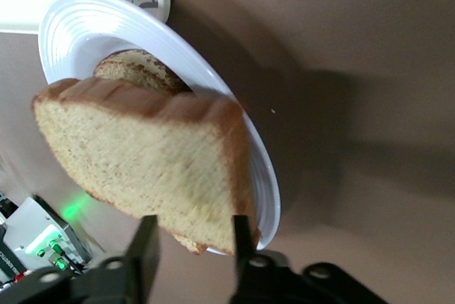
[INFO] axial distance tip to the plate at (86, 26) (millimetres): 65
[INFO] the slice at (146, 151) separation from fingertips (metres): 0.05
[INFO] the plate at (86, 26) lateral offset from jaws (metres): left by 0.07
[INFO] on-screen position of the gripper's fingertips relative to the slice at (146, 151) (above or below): below
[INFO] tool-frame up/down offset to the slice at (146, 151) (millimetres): up by 35
